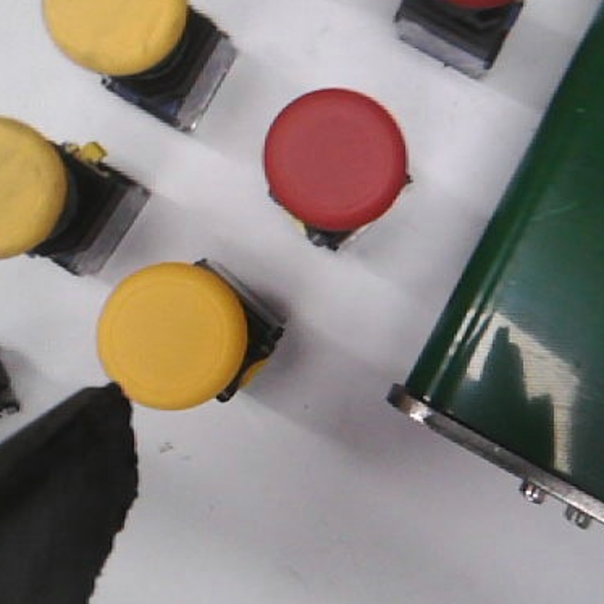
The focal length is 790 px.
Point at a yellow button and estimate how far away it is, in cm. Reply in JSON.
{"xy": [113, 4], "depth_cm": 21.2}
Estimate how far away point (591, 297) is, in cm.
21.4
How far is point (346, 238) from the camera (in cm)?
25.5
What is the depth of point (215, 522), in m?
0.276
